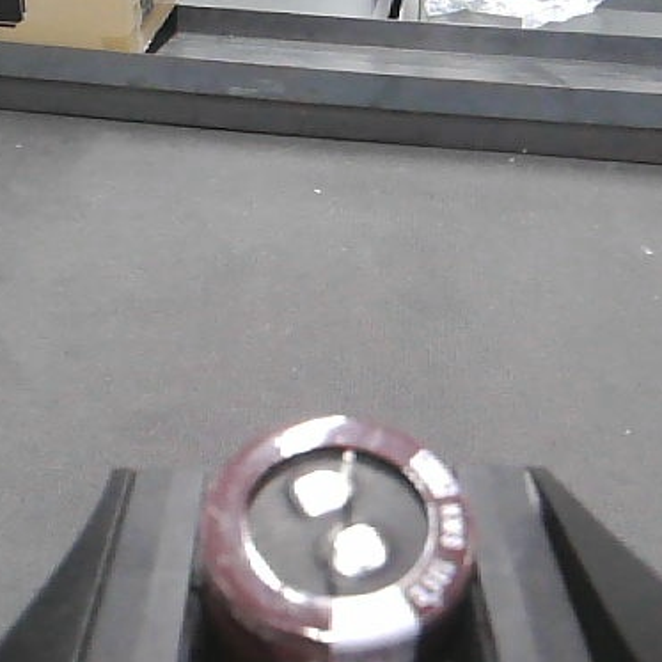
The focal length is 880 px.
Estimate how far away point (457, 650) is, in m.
0.092
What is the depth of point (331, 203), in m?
0.837
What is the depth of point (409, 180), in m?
0.879
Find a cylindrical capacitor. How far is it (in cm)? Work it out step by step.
Pixel: (338, 536)
Endpoints: (206, 582), (467, 582)
Span in pixels = 467 - 206 = 261 px
True span ≈ 2.6 cm
Depth = focal length * true span / span in pixels = 880 * 2.6 / 261 = 8.8 cm
